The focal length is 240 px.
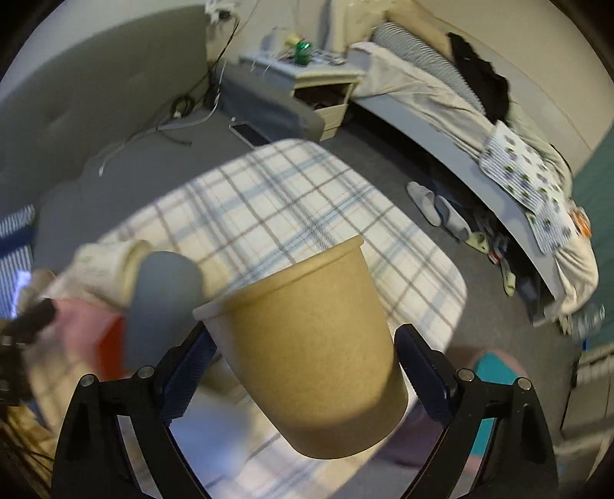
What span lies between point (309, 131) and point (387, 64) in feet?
2.69

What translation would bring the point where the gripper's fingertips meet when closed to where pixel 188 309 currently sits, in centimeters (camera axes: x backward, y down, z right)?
(-3.4, 0.3, -9.2)

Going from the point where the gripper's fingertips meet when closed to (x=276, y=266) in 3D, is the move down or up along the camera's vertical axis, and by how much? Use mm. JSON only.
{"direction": "up", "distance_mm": 27}

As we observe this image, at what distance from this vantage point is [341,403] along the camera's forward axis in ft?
0.24

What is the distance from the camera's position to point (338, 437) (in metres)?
0.07

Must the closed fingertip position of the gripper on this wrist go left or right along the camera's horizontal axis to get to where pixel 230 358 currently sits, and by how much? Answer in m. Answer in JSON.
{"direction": "left", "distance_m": 0.029}

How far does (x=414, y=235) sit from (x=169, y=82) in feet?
2.85

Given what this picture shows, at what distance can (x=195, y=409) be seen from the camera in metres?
0.17

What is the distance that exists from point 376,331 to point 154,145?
0.81m

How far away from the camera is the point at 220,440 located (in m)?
0.16

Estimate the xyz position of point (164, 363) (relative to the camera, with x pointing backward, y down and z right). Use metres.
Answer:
(-0.071, 0.040, -0.054)

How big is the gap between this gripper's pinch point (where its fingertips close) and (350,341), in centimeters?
5.6

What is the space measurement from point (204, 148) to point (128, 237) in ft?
1.59

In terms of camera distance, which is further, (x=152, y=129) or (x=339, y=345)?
(x=152, y=129)

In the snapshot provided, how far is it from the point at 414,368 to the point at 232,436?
0.590ft

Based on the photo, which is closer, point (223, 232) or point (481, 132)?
point (223, 232)

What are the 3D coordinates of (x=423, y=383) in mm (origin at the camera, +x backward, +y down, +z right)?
(-76, 49, 46)

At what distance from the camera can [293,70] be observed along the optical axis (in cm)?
68.8

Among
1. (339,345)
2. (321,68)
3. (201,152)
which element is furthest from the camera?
(321,68)

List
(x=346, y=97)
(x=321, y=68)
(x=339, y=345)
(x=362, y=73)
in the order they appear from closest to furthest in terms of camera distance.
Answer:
(x=339, y=345) → (x=321, y=68) → (x=362, y=73) → (x=346, y=97)

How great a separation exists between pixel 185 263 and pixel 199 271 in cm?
1.5

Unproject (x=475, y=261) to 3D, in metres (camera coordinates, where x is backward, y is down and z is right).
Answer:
(-1.068, 0.018, 0.932)

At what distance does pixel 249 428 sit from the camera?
170 mm

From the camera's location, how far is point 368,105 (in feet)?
3.51

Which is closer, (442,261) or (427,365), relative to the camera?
(427,365)

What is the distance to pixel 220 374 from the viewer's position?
19.0 cm

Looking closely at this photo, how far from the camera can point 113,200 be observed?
0.46 meters
